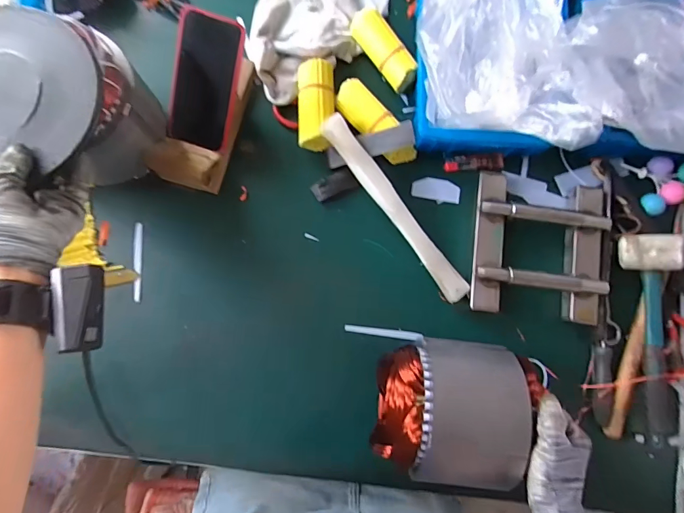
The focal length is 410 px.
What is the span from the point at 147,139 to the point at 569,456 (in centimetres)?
59.7

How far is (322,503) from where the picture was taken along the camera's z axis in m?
0.550

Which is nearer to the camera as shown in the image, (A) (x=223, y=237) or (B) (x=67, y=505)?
(A) (x=223, y=237)

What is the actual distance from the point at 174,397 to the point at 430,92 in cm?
51.8

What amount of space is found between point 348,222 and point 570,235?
0.313 meters

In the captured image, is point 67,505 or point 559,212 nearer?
point 559,212

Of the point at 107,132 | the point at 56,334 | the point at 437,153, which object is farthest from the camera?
the point at 437,153

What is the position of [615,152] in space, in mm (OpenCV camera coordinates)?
(386, -147, 575)

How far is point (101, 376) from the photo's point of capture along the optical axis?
0.525 metres

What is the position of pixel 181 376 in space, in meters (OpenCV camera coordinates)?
(-0.216, 0.163, 0.549)

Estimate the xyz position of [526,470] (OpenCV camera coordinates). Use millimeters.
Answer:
(187, 217, 412)

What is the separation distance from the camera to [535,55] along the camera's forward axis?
1.622 feet

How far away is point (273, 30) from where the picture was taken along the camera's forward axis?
60.0 centimetres

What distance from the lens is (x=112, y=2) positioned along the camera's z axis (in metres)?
0.605

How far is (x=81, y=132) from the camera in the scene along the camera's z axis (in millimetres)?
400

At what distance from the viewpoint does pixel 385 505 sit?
55.9cm

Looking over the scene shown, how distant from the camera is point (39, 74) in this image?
40.5 cm

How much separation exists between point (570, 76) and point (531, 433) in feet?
1.360

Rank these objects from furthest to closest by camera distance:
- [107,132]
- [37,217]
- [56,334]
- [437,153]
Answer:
[437,153] > [107,132] > [37,217] > [56,334]

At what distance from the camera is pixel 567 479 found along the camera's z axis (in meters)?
0.390

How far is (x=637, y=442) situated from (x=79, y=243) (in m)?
0.798

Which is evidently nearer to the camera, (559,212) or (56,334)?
(56,334)

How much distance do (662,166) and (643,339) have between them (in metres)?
0.248
